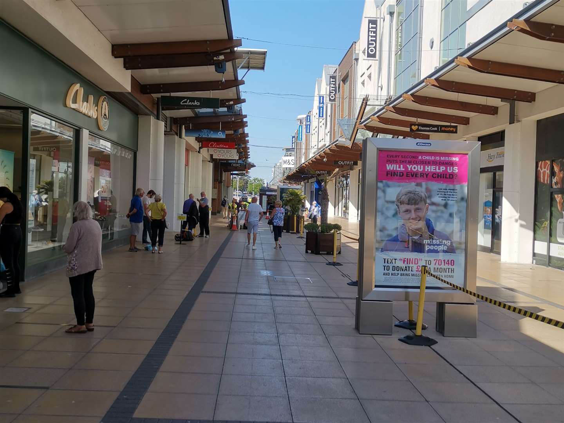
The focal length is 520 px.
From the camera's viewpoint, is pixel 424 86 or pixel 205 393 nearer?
pixel 205 393

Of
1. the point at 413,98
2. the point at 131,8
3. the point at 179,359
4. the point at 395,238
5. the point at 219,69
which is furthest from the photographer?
the point at 413,98

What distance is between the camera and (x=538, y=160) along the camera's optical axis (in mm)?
14263

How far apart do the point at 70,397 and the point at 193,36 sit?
849 centimetres

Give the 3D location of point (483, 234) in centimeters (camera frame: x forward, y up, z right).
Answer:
(1778, -78, 688)

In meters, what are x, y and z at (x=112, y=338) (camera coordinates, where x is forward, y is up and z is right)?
(5.83, -1.42, -1.91)

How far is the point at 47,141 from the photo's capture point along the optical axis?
383 inches

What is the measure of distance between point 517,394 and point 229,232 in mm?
20031

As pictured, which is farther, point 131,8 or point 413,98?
point 413,98

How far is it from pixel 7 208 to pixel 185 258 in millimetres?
6302

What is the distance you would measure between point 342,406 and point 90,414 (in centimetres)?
195

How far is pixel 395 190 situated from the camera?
6593 millimetres

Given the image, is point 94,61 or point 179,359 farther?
point 94,61

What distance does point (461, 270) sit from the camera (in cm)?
676

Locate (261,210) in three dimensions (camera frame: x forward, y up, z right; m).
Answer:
(16.89, 0.04, -0.68)

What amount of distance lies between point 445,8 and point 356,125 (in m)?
5.52

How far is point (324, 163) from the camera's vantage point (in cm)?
3550

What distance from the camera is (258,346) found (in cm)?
580

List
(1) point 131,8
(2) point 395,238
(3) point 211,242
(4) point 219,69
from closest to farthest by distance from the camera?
1. (2) point 395,238
2. (1) point 131,8
3. (4) point 219,69
4. (3) point 211,242

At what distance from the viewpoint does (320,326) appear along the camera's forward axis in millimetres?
6875

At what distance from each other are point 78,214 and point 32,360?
1.71 m

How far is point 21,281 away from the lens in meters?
8.85

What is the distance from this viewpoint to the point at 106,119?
13.0 metres
